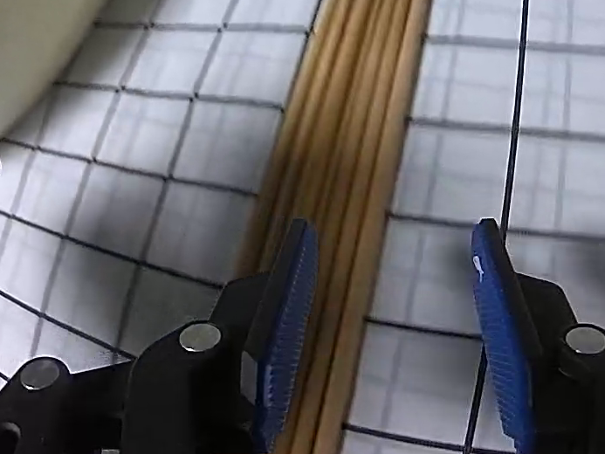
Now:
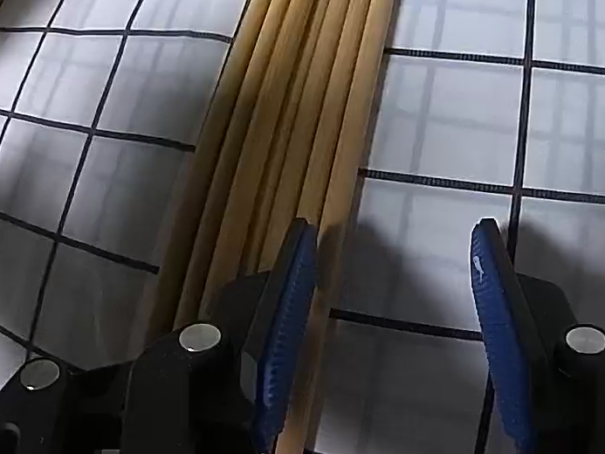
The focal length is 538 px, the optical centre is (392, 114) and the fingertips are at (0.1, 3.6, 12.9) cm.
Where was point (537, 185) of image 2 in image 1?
[520, 225]
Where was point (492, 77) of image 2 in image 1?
[489, 141]
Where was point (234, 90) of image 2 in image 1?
[287, 151]
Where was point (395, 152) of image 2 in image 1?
[412, 199]
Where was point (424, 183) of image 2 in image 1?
[435, 223]
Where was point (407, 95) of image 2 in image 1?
[422, 155]
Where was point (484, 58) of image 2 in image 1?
[483, 126]
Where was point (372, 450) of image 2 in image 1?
[394, 422]
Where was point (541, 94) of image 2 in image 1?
[525, 155]
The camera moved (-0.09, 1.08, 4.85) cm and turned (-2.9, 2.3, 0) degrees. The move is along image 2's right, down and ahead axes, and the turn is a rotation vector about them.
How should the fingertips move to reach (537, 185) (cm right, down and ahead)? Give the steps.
In image 1: (520, 225)
Lens distortion: small
Without the rotation = (520, 225) rotated by (2.9, -2.3, 0) degrees = (496, 196)
Disparity in x = 496 - 537 = -41 px
Pixels from centre = 496 - 392 = 104 px
Depth = (focal length * move right - pixels from centre * move ahead) / disparity = (538 * (-0.09) - 104 * 4.85) / (-41) = (-48.42 - 504.4) / (-41) = -552.82 / (-41) = 13.5 cm
Right of the camera: about 3.8 cm
Down from the camera: about 1.8 cm
From the fingertips = (right, down, depth) - fingertips = (3.8, 1.8, 13.5) - (0.1, 3.6, 12.9) = (3.7, -1.8, 0.6) cm
Between the fingers? maybe
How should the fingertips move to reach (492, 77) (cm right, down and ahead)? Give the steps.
In image 1: (489, 141)
Lens distortion: small
Without the rotation = (489, 141) rotated by (2.9, -2.3, 0) degrees = (467, 114)
Disparity in y = 114 - 77 = 37 px
Pixels from centre = 114 - 114 = 0 px
Depth = (focal length * move down - pixels from centre * move ahead) / disparity = (538 * 1.08 - 0 * 4.85) / 37 = (581.04 - 0) / 37 = 581.04 / 37 = 15.7 cm
Right of the camera = (x - centre x) * depth / focal length = (492 - 392) * 15.7 / 538 = 2.9 cm
Down from the camera = (y - centre y) * depth / focal length = (77 - 114) * 15.7 / 538 = -1.1 cm
From the fingertips = (right, down, depth) - fingertips = (2.9, -1.1, 15.7) - (0.1, 3.6, 12.9) = (2.8, -4.7, 2.8) cm
Between the fingers? no
